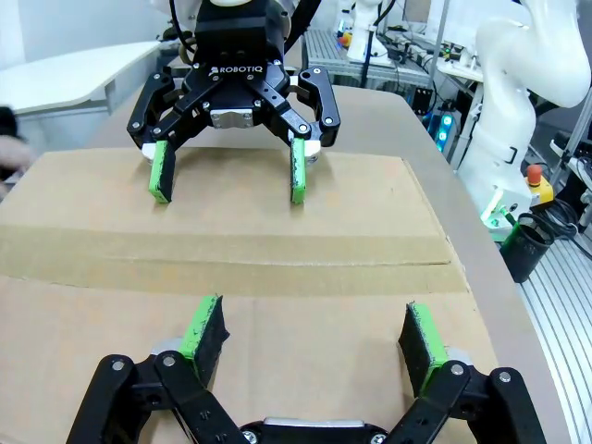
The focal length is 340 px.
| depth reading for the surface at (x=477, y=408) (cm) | 8.4 |
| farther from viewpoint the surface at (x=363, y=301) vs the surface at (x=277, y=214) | surface at (x=277, y=214) |
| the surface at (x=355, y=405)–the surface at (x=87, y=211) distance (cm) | 20.2 |
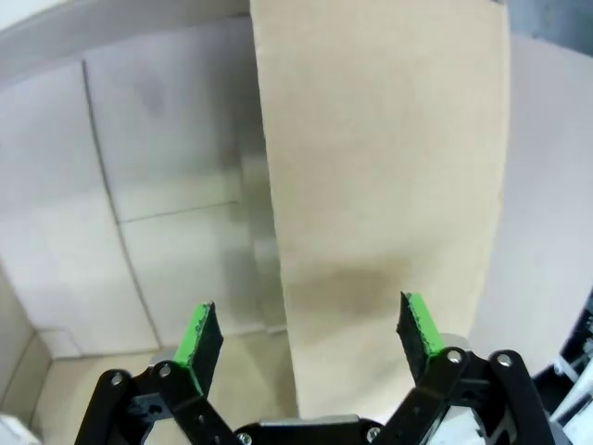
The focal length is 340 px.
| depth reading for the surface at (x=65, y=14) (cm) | 14.7 |
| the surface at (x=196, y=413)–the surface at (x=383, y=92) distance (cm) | 11.9 |
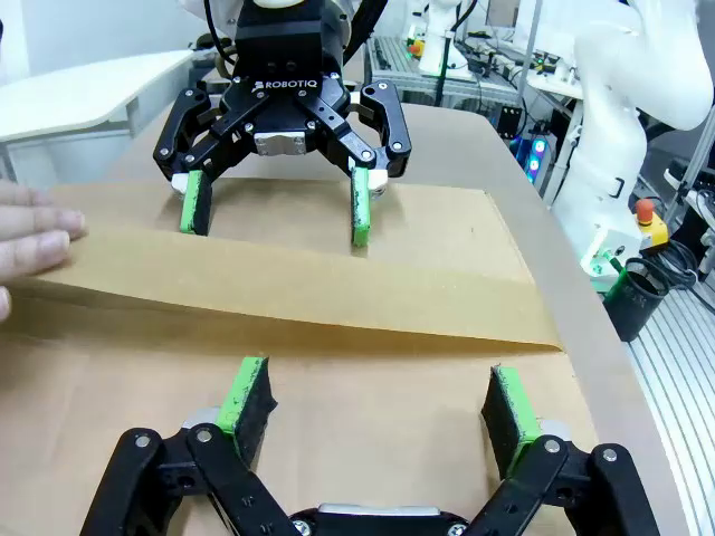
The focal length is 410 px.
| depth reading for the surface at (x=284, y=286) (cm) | 17.5 |
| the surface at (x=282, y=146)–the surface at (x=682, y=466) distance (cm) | 53.5 |
